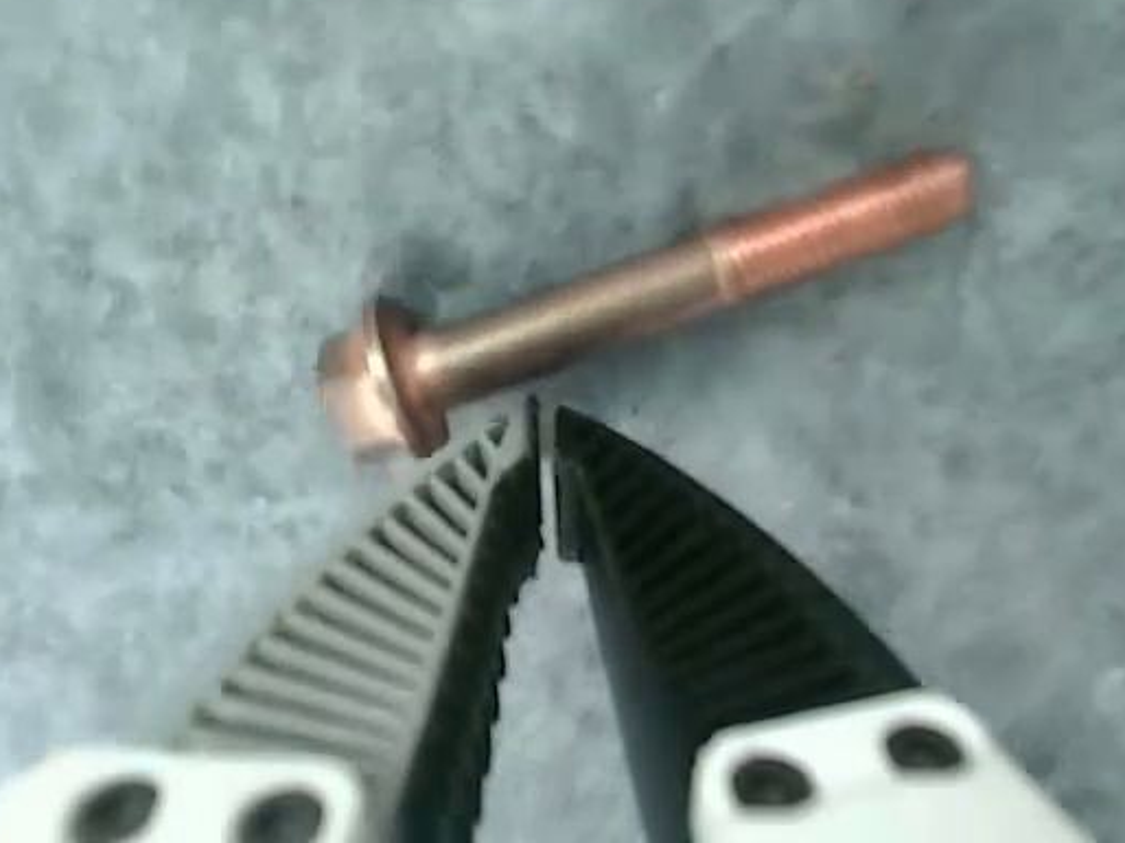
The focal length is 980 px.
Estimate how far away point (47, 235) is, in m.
0.12
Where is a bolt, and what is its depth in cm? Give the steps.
Location: (644, 301)
Edges: (329, 408), (860, 176)
Size in the image = √((860 - 329)² + (408 - 176)²) = 579 px
True size ≈ 7.1 cm
Depth = focal length × true size / size in the image = 980 × 7.1 / 579 = 12.0 cm
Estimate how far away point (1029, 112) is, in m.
0.12
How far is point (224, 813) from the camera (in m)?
0.07
